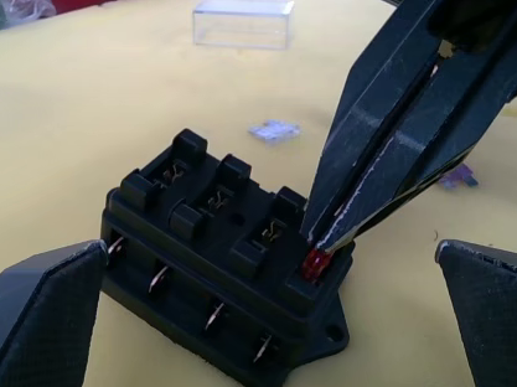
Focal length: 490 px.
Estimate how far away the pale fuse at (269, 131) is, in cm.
23.5
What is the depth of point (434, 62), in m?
0.113
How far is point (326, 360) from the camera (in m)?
0.131
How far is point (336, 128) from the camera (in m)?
0.114
